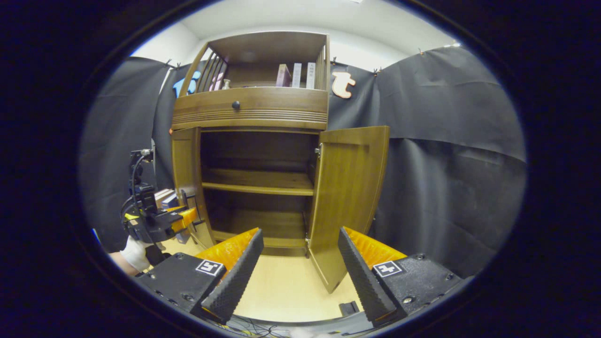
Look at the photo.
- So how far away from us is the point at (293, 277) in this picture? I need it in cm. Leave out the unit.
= 45.2
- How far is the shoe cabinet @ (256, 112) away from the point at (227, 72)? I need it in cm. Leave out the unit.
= 66.6
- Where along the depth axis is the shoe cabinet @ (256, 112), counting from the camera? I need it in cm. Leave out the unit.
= 41.0
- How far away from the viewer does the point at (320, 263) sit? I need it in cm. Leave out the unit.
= 42.0
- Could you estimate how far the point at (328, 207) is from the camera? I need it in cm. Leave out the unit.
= 38.3
